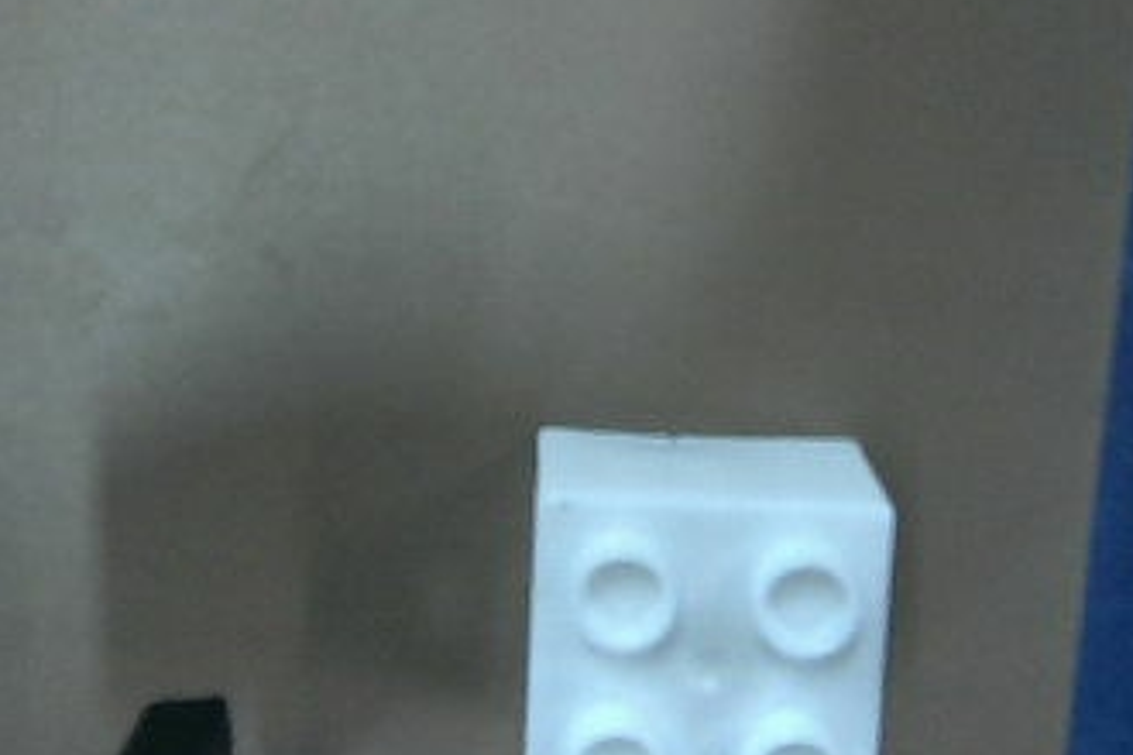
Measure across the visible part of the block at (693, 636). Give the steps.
Actual size ≈ 3.2 cm
Endpoints: (532, 630), (885, 644)
Size in pixels = √((885 - 532)² + (644 - 630)²) = 353 px
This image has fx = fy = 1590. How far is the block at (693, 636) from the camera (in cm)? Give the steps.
Distance from the camera = focal length · actual size / size in pixels = 1590 · 3.2 / 353 = 14.4 cm
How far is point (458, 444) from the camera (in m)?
0.162
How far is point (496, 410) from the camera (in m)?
0.162
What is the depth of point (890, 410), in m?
0.164
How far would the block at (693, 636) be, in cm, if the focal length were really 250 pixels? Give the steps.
Distance from the camera = focal length · actual size / size in pixels = 250 · 3.2 / 353 = 2.3 cm
